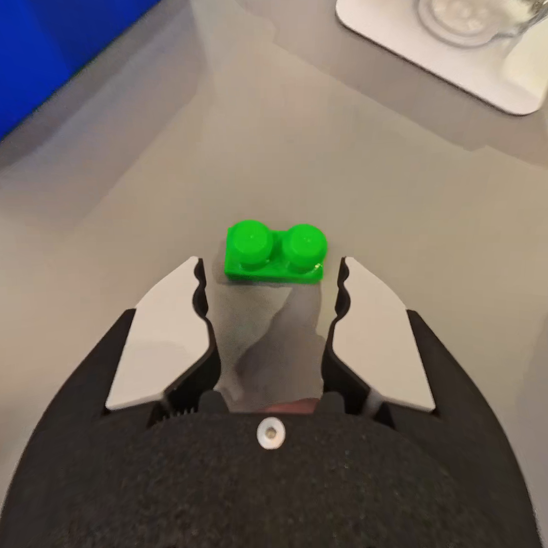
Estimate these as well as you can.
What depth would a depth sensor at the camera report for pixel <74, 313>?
14.7 centimetres
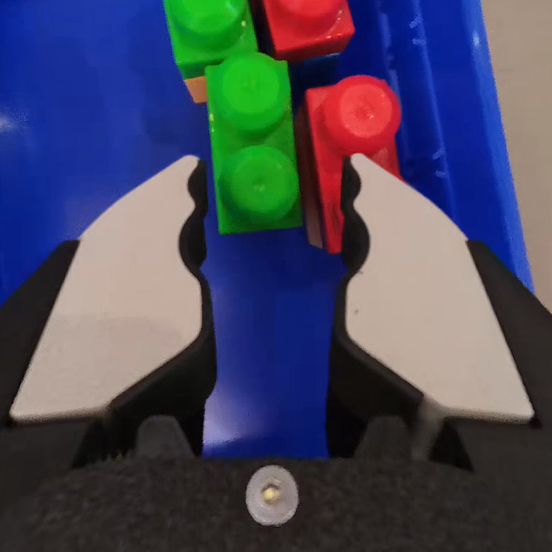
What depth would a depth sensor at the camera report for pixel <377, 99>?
13.6 centimetres
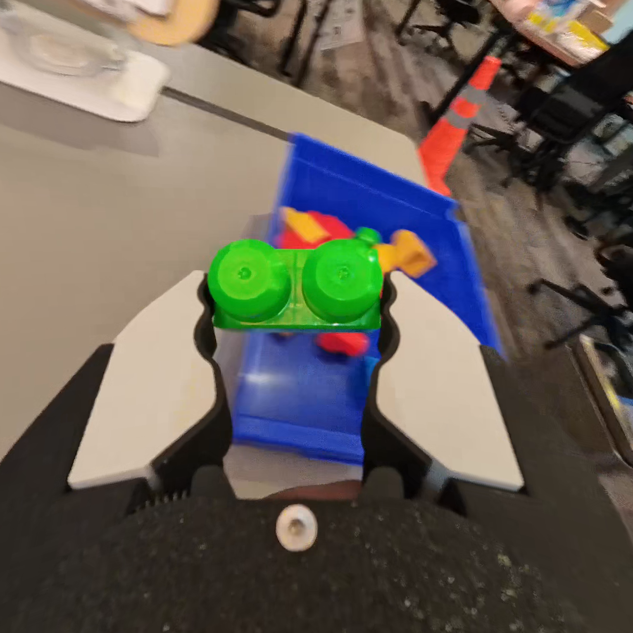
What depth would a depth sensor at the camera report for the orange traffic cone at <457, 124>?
161.4 centimetres
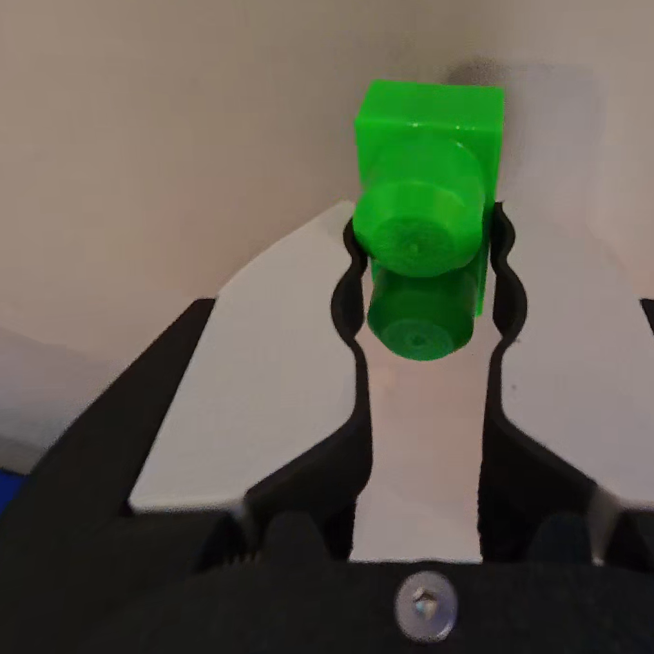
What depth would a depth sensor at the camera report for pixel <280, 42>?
13.6 centimetres
